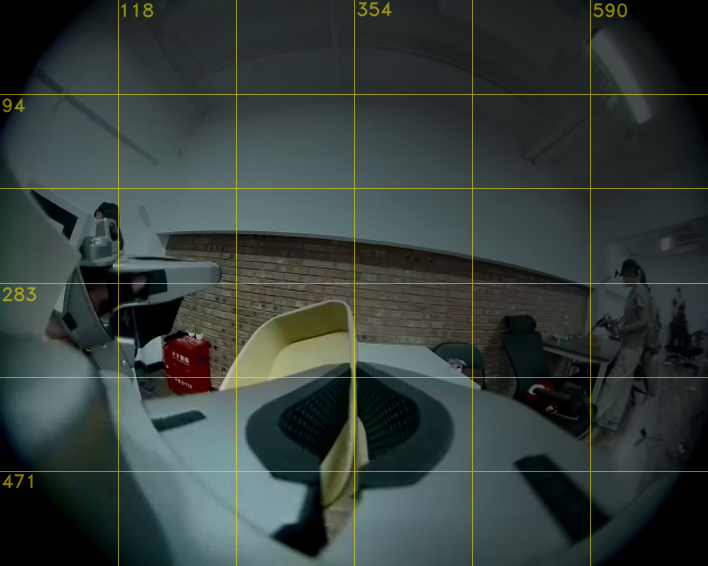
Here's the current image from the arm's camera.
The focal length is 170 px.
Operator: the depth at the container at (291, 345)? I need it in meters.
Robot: Its depth is about 0.178 m.
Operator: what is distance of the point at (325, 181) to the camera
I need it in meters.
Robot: About 1.021 m.
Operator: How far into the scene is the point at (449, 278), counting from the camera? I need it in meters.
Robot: About 1.136 m.
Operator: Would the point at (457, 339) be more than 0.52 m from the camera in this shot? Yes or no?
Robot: yes
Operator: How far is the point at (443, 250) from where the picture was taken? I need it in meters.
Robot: About 1.011 m from the camera.
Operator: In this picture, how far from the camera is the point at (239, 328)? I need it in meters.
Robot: It's 1.098 m away.
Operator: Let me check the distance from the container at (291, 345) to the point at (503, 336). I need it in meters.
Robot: Close to 1.625 m.
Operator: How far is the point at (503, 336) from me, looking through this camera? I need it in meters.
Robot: 1.062 m.
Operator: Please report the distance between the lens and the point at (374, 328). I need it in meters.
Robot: Around 1.108 m.
